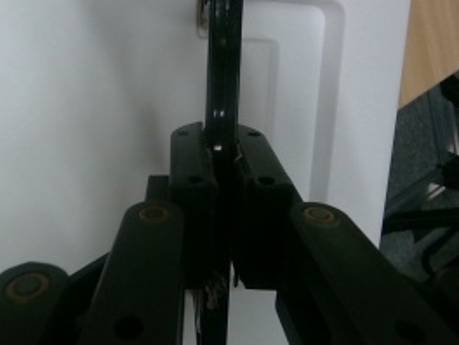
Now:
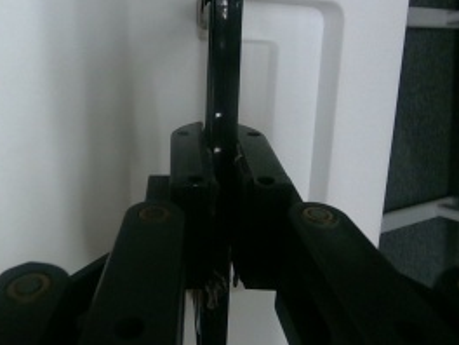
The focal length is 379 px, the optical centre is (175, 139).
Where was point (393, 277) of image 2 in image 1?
on the gripper
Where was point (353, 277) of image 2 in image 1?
on the gripper
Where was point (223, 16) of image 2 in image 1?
moved
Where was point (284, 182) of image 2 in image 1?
on the gripper
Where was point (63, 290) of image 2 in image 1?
on the gripper
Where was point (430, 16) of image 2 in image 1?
out of view
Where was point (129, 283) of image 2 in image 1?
on the gripper
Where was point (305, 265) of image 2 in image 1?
on the gripper
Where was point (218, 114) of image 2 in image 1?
moved
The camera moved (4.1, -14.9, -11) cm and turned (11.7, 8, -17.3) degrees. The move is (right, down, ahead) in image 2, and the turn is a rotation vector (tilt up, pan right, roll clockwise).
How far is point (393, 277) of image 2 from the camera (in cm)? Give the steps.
In image 1: it moves with the camera, so can't triangulate
Depth by eye ≈ 5.7 cm
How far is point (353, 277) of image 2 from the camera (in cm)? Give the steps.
In image 1: it moves with the camera, so can't triangulate
Depth by eye ≈ 5.7 cm
